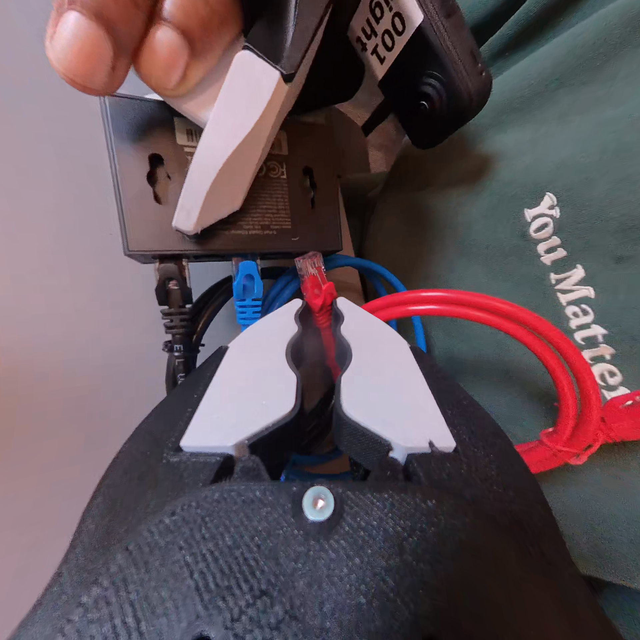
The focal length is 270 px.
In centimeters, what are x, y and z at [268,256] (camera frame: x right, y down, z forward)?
(-2.3, -2.8, 11.9)

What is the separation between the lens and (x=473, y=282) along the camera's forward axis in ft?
0.608

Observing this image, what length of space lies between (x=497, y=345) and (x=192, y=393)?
18.4 centimetres

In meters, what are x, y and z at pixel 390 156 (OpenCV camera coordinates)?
(0.321, -0.745, 1.227)

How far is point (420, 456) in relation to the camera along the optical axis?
0.062m

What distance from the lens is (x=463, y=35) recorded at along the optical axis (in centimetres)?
13.0

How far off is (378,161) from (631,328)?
1260 mm

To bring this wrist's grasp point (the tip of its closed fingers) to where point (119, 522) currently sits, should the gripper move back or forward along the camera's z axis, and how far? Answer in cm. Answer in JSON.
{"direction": "back", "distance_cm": 9.4}

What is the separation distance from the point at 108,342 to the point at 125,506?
104 mm

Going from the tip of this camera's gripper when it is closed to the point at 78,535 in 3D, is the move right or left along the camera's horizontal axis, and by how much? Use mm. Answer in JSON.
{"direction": "left", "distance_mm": 44}

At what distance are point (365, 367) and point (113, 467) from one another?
0.068 metres

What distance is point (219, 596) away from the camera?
0.040 meters

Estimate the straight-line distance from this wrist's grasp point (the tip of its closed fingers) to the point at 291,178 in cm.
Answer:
6.1

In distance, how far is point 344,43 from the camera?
0.149m

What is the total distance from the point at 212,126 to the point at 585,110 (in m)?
0.201

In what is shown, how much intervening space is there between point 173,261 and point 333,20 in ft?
0.396

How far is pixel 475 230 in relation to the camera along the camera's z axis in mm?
184

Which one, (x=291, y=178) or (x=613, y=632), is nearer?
(x=613, y=632)

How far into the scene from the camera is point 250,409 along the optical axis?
0.236ft

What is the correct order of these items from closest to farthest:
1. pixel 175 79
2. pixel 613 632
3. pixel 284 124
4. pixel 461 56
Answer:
pixel 613 632, pixel 175 79, pixel 284 124, pixel 461 56

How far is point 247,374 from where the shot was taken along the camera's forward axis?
3.26 inches

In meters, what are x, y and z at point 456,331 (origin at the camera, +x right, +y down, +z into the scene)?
(0.098, 0.008, 0.192)

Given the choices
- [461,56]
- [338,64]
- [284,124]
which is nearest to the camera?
[284,124]

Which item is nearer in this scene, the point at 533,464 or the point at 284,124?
the point at 284,124

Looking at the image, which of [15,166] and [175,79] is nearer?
[175,79]

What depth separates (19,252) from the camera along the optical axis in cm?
11.7

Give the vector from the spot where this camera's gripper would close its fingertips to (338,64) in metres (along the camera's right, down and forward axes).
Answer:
(0.011, -0.135, 0.007)
